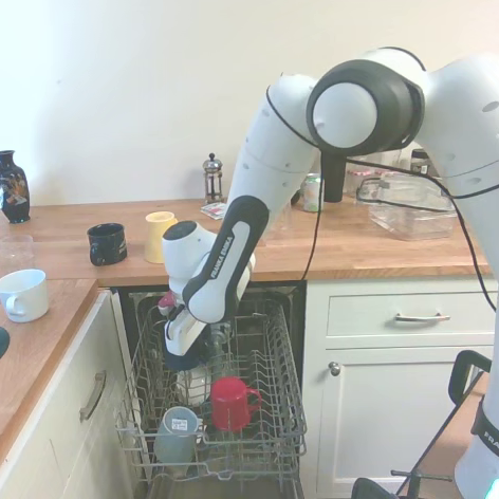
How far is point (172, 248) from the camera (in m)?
0.784
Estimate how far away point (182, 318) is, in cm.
85.4
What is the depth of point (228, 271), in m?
0.685
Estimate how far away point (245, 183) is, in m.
0.641
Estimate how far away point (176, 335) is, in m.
0.837
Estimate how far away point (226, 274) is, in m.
0.688
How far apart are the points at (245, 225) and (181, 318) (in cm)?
29.6
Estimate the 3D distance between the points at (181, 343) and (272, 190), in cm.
38.2
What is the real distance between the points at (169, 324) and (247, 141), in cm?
38.9
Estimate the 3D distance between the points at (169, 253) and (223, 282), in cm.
14.2
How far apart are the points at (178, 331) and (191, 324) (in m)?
0.051
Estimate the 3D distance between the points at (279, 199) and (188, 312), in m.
0.341
